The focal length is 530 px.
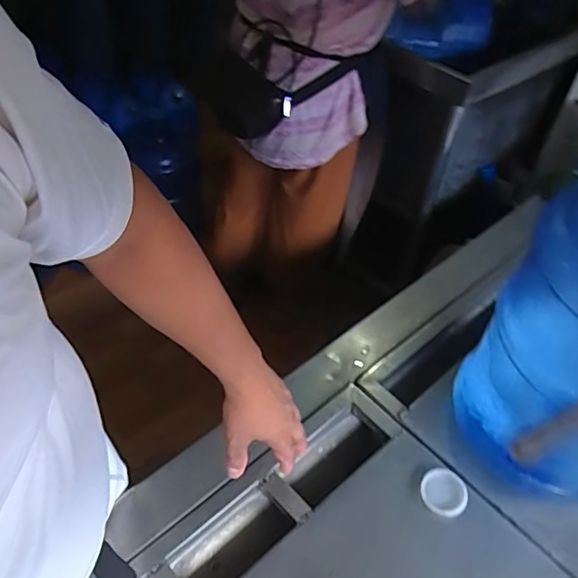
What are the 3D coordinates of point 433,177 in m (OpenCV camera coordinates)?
(0.369, -0.284, 1.364)

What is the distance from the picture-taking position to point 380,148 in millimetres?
1382

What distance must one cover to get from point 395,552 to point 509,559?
14.8 centimetres

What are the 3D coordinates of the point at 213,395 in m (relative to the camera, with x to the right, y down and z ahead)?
(-0.244, 0.345, 1.721)

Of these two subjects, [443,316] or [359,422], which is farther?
[443,316]

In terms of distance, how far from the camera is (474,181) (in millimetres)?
1542

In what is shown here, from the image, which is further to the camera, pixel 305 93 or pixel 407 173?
pixel 407 173

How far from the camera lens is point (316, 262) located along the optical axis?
169.9 centimetres

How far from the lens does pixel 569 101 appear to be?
1.566 meters

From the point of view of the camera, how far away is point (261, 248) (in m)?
1.721

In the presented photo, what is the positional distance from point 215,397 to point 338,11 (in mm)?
1168

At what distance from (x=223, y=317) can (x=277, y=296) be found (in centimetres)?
126.4

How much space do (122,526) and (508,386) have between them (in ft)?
1.759

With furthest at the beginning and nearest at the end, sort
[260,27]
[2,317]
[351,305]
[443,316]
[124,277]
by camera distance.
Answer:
[351,305] → [260,27] → [443,316] → [124,277] → [2,317]

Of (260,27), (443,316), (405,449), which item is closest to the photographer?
(405,449)

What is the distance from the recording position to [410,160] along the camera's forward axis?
1364 mm

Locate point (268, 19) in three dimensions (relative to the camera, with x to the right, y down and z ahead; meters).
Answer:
(-0.045, -0.600, 1.186)

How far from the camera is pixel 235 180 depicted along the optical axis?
1.622 m

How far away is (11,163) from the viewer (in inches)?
9.30

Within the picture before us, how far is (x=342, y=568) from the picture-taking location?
2.182 ft

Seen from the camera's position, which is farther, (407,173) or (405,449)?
(407,173)

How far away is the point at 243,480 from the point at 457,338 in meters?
0.493

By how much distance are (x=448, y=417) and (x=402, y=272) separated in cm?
82.6
